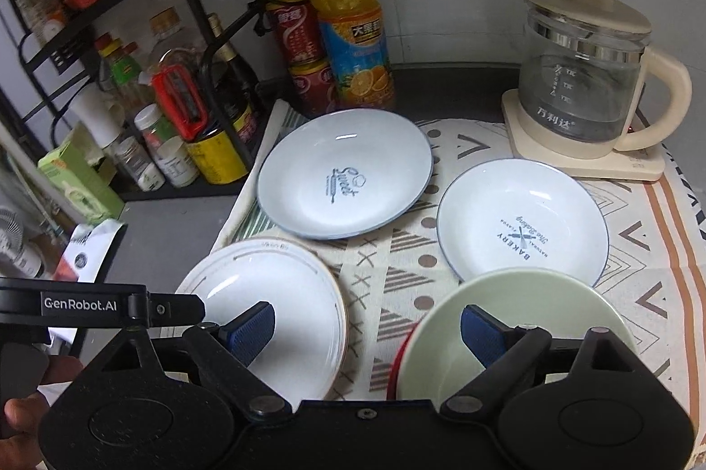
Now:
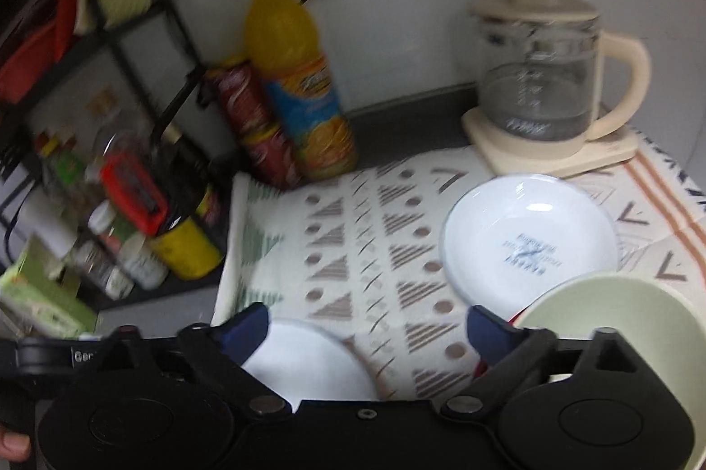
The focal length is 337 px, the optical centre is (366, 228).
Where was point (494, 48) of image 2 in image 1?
[540, 38]
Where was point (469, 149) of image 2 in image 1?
[499, 126]
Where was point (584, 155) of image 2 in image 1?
[607, 162]
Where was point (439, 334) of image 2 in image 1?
[415, 283]
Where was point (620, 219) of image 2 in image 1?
[621, 234]
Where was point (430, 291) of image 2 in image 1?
[420, 244]
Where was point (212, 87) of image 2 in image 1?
[271, 17]
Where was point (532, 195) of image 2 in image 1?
[542, 184]
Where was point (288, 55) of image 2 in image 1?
[344, 2]
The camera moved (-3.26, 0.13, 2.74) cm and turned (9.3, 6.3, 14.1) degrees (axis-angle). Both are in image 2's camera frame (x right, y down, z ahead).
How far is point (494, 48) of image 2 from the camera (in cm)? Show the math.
In image 1: (540, 38)
Lens distortion: too large to triangulate
Depth by eye ≈ 28.6 cm
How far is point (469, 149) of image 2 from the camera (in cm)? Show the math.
In image 1: (499, 126)
Lens distortion: too large to triangulate
Depth by eye ≈ 41.2 cm
